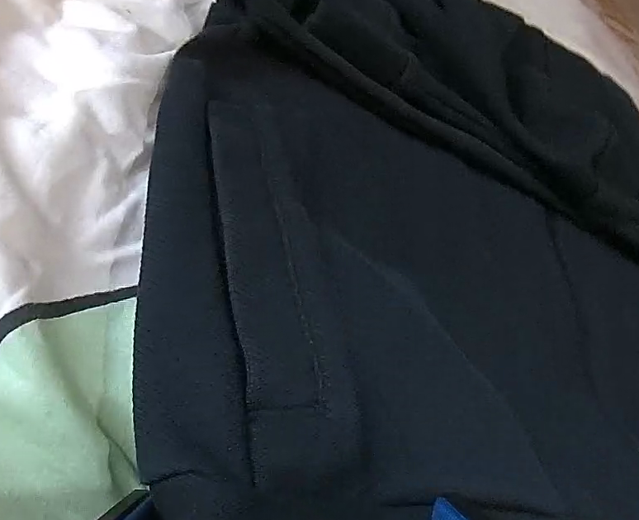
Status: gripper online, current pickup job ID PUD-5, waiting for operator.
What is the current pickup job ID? PUD-5
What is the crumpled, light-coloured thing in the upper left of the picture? It is a wrinkled piece of whitish fabric.
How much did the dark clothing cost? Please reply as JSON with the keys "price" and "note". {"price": null, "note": "The photo can't show what the clothing cost."}
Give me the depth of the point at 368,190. That's 0.240 m.
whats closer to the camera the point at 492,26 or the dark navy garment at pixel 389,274 That's the dark navy garment at pixel 389,274.
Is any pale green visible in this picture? Yes, there is a pale green area of fabric.
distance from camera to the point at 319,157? Depth: 0.234 m.
